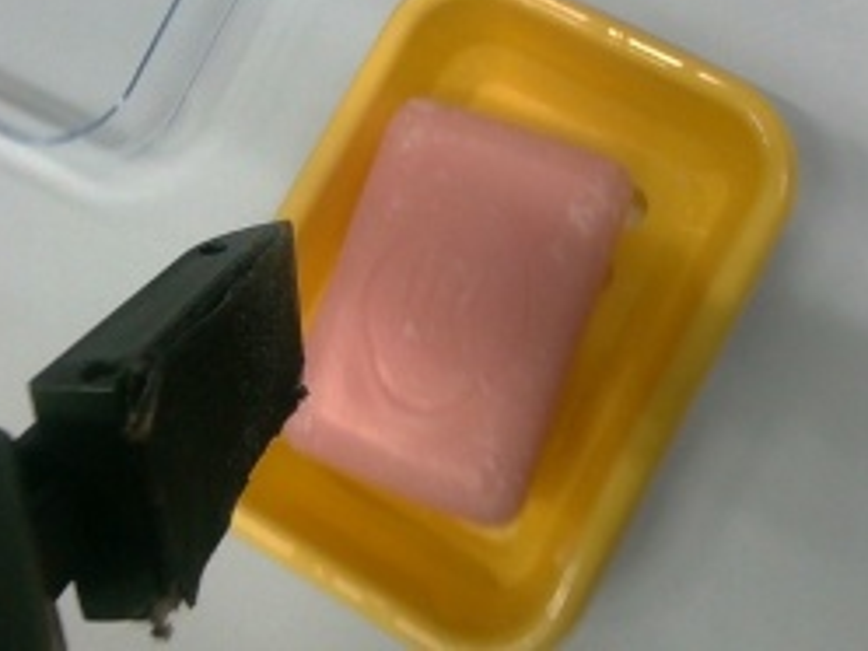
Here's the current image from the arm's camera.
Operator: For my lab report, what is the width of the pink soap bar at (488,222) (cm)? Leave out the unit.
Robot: 4.9
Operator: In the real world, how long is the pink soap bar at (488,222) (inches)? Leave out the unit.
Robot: 2.9
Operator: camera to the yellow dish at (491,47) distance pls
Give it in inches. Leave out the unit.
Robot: 6.9
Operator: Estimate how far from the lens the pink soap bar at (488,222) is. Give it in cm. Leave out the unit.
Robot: 14.8
